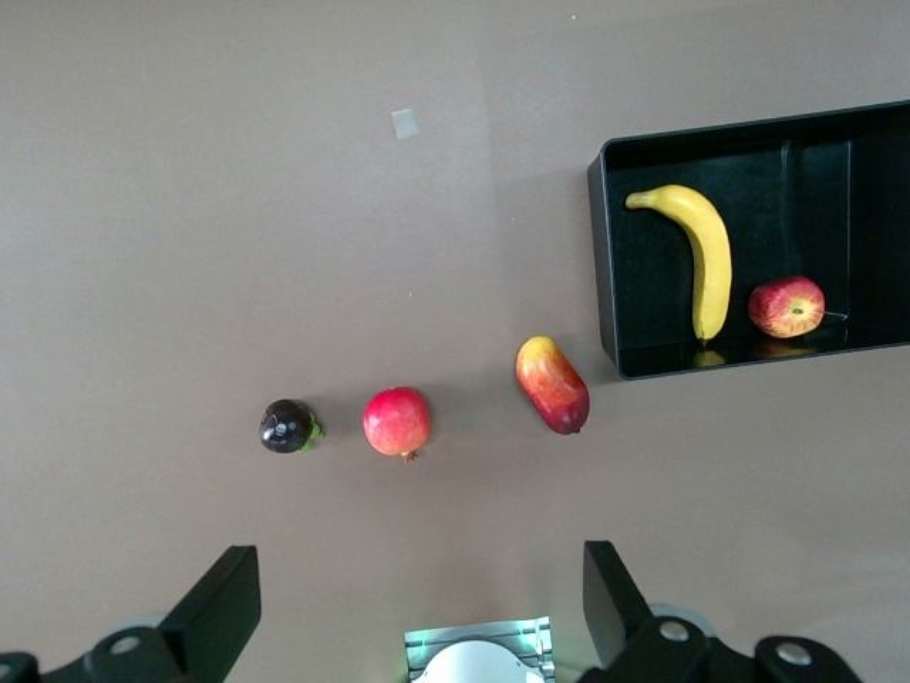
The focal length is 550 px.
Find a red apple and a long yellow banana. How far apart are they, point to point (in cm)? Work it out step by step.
Red apple: at (785, 305), depth ≈ 59.6 cm
Long yellow banana: at (684, 205), depth ≈ 59.6 cm
Offset across the image ≈ 15.5 cm
Depth offset = 59.6 - 59.6 = 0.0 cm
Distance = sqrt(offset across the image^2 + depth offset^2) = sqrt(15.5^2 + 0.0^2) = 15.5 cm
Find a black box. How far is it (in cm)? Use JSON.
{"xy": [806, 191], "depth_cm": 63.1}
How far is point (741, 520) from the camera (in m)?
0.707
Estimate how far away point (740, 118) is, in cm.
61.7
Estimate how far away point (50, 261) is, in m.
0.637
